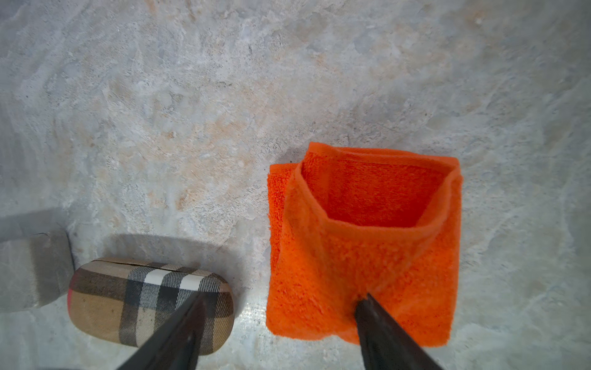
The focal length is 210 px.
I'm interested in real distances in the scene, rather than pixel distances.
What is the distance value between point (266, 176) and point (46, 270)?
0.24m

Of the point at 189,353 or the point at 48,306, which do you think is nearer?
the point at 189,353

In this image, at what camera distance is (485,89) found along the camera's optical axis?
158mm

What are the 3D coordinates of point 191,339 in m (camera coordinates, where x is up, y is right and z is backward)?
(-0.056, -0.035, -0.080)

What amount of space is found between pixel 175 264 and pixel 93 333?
0.272 ft

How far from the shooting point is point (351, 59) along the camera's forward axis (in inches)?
6.86

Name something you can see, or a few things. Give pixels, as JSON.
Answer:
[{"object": "orange cloth", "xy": [367, 256]}]

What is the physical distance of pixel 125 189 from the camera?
0.710 feet

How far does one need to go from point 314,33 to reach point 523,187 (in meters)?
0.20

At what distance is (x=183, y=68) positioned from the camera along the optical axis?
7.91 inches

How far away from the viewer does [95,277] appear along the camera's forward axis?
0.19 m

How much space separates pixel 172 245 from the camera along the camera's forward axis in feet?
0.69

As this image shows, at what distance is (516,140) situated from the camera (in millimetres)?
156

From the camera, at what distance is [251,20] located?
18.8 centimetres

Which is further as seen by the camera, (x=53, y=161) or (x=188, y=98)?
(x=53, y=161)

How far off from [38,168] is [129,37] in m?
0.18

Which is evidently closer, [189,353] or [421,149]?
[189,353]

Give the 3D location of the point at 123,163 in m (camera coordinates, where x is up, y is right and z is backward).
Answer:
(0.021, -0.166, -0.216)
